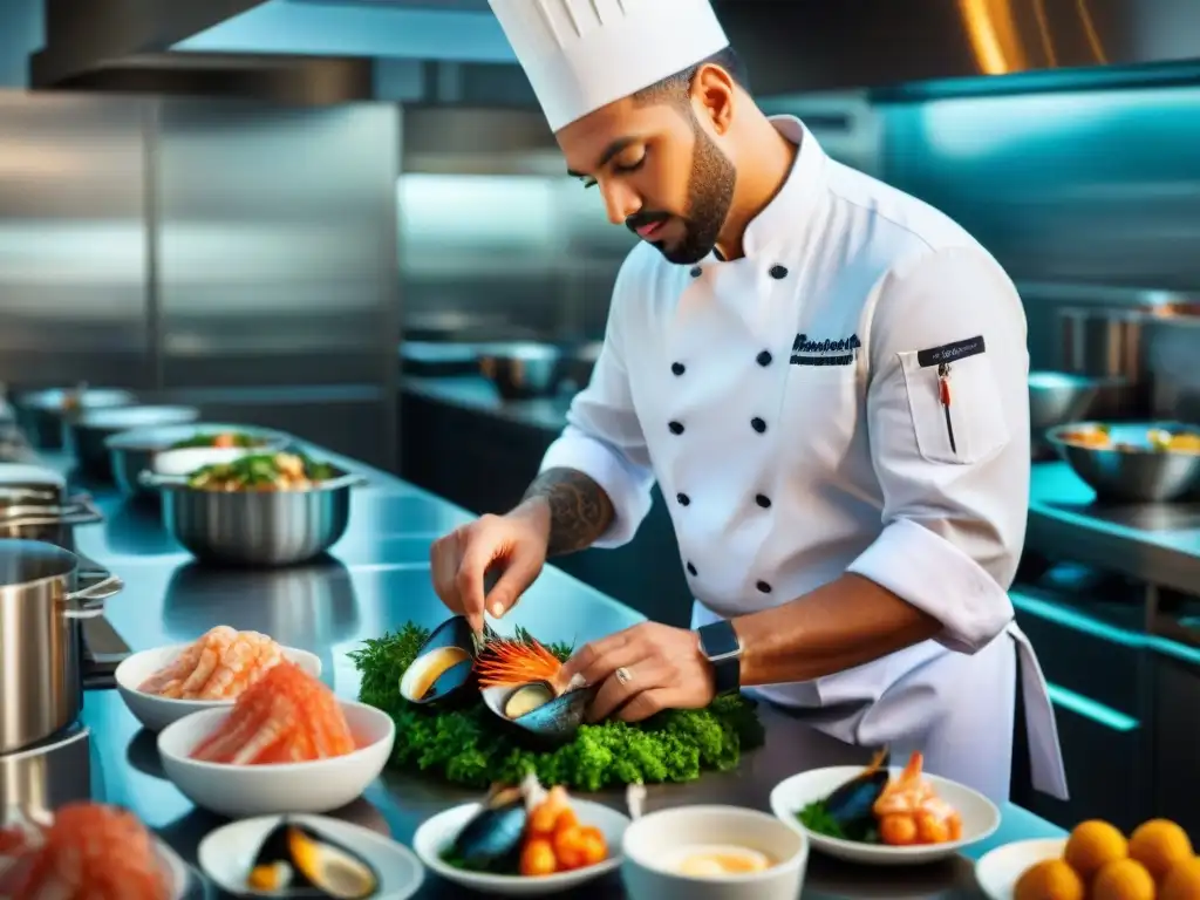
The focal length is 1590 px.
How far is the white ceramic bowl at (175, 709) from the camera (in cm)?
166.6
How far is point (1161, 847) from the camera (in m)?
1.187
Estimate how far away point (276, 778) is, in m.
1.380
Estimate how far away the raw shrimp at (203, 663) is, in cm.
167.3
